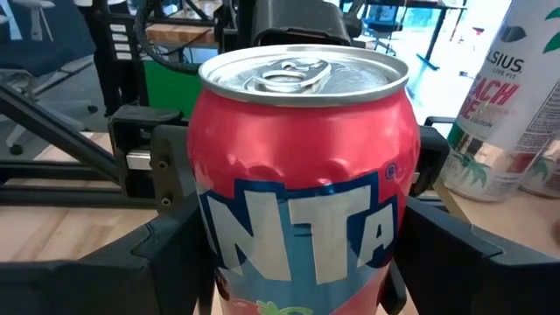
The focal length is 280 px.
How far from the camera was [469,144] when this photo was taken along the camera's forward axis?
0.20 meters

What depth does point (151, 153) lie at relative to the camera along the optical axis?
0.14 metres

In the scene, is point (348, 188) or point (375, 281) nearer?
point (348, 188)

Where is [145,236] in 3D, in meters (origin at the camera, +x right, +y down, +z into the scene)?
(-0.032, 0.020, 0.068)

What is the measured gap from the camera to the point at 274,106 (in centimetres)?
6.0

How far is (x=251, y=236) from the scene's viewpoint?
0.07 m

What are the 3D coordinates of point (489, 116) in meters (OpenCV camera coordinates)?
(0.138, -0.024, 0.183)

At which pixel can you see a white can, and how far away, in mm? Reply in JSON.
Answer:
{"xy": [507, 97], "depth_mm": 172}

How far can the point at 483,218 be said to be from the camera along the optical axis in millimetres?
201

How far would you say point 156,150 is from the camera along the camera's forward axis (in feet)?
0.45

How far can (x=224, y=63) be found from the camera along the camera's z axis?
7.9 centimetres

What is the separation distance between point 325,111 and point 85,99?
290.1 centimetres

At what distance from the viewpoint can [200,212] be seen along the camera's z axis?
8.5 centimetres

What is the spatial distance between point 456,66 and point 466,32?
0.66 meters

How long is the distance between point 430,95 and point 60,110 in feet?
11.16

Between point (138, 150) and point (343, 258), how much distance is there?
12.9 centimetres

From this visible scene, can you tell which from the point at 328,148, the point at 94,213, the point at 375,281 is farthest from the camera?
the point at 94,213

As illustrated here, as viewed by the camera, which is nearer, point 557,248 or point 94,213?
point 557,248
